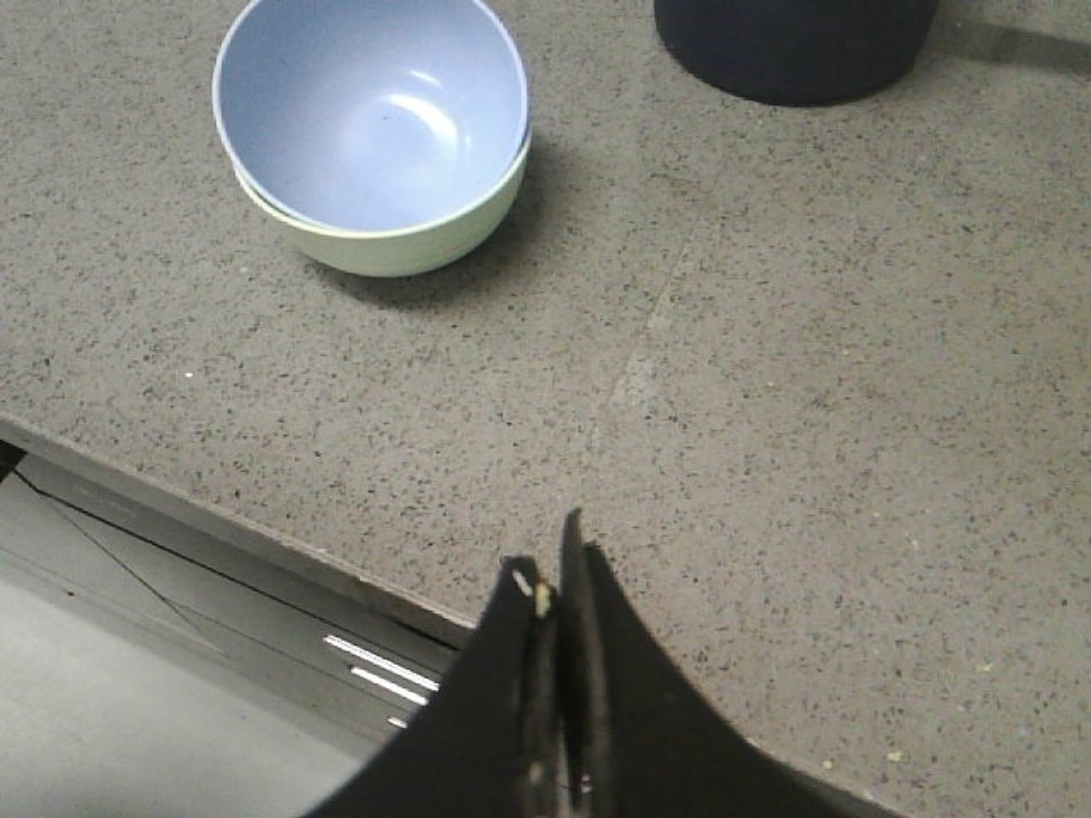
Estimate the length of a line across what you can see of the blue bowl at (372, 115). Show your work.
Real span ≈ 13.1 cm
Opposite edges: (215, 115), (527, 115)
Span in the image = 527 − 215 = 312 px
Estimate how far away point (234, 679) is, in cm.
107.6
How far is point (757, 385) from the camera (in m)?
0.363
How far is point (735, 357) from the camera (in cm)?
37.2
